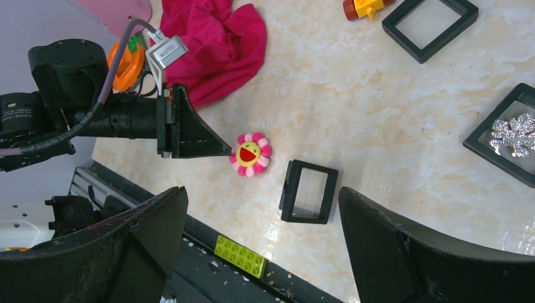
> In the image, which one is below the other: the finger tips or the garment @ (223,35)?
In the image, the finger tips are below the garment @ (223,35).
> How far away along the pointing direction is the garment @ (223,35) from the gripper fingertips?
340 mm ahead.
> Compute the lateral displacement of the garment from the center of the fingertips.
My estimate is 65 mm left.
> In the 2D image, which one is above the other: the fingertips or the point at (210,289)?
The fingertips appear above the point at (210,289) in the 2D image.
